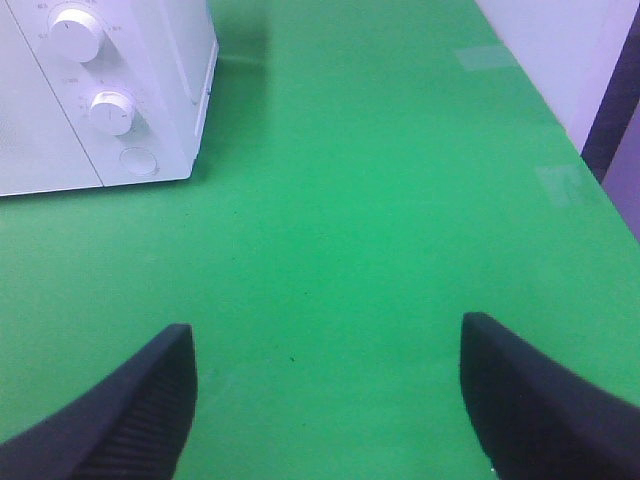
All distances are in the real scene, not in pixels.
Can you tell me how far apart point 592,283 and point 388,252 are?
0.169 meters

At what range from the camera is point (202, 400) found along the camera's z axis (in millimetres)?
368

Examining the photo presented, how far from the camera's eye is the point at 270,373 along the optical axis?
0.378 meters

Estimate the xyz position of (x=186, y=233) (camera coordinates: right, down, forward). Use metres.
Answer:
(-0.130, 0.011, 0.488)

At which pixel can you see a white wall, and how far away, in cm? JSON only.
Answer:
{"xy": [560, 49], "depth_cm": 59.1}

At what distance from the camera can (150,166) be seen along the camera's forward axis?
1.665 ft

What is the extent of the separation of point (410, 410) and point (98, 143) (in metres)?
0.370

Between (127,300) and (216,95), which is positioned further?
(216,95)

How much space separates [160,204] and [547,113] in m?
0.452

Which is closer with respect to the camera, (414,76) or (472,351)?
(472,351)

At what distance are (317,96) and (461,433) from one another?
1.454ft

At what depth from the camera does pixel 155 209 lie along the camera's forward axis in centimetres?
51.4

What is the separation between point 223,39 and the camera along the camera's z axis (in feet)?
2.528

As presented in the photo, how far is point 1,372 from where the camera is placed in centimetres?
39.3

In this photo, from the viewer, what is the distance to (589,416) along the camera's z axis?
0.075 meters

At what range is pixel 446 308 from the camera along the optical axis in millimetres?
409

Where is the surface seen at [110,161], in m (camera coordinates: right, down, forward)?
(-0.209, -0.061, 0.501)

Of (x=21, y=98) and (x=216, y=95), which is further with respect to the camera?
(x=216, y=95)
